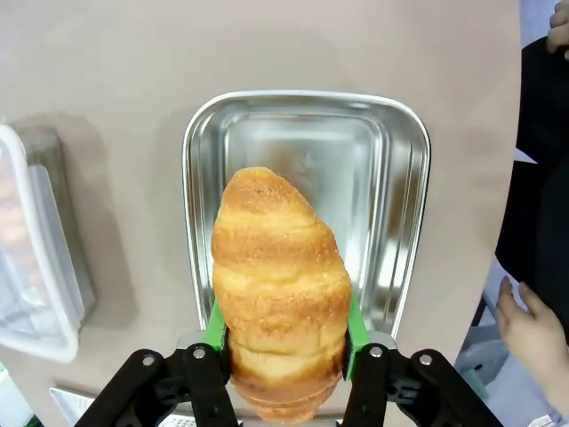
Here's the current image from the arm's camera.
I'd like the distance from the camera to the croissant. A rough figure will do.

Approx. 4 inches.

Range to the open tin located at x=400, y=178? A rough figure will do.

Approx. 7 inches.

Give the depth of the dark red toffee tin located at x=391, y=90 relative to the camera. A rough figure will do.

Can't see any dark red toffee tin.

